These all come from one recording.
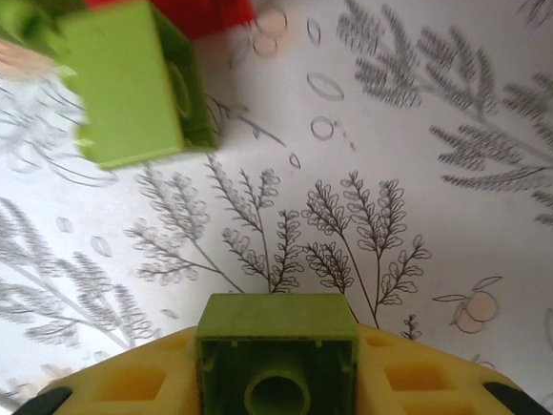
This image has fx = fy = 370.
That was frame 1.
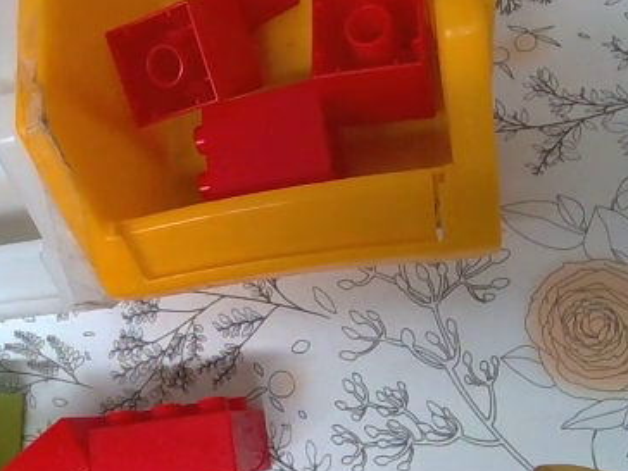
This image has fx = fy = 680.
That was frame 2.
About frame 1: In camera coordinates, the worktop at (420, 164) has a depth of 10.4 centimeters.
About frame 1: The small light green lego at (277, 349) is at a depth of 7.9 centimeters.
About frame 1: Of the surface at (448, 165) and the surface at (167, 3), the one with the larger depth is the surface at (448, 165).
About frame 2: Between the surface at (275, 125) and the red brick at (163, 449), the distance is 10.2 centimeters.
